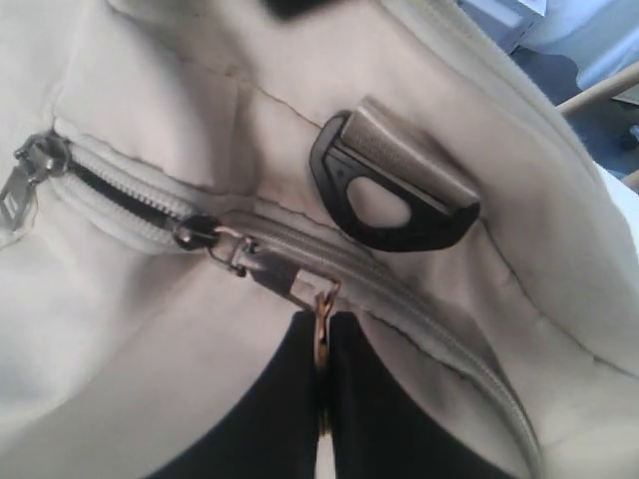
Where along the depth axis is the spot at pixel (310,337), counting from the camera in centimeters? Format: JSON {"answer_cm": 10.0}
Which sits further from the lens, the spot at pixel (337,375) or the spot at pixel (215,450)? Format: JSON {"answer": "spot at pixel (337,375)"}
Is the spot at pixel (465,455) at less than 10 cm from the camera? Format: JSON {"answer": true}
